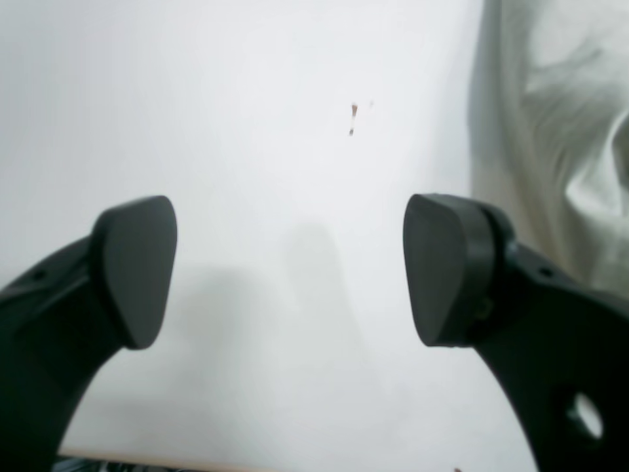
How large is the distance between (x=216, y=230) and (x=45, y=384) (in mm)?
141

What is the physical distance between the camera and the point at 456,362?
0.528 feet

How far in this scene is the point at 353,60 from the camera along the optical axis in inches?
8.95

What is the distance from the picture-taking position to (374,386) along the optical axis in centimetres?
16.2

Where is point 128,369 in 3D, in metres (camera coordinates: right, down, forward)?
(-0.096, 0.068, 0.177)

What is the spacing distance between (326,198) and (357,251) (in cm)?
3.5

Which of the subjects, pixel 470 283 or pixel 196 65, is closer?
pixel 470 283

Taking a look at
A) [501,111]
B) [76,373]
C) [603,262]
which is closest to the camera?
[76,373]

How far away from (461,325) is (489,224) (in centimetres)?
2.3

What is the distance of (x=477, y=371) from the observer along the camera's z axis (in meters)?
0.159

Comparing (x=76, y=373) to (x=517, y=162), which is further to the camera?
(x=517, y=162)

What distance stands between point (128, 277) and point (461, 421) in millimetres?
147

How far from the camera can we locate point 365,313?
0.173 meters

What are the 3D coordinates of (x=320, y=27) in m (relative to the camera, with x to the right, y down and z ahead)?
(0.004, -0.139, 0.239)

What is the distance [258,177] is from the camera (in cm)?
20.8

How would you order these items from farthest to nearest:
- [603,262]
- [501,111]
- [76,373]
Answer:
[501,111], [603,262], [76,373]

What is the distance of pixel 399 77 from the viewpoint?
0.219 metres

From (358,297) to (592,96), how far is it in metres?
0.136

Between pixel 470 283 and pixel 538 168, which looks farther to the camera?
pixel 538 168

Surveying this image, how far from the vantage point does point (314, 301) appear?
17.8 centimetres

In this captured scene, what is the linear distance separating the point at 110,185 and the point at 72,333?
0.587 feet

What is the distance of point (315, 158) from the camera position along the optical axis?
8.17 inches

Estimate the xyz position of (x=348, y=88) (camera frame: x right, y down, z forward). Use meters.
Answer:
(0.021, -0.090, 0.221)
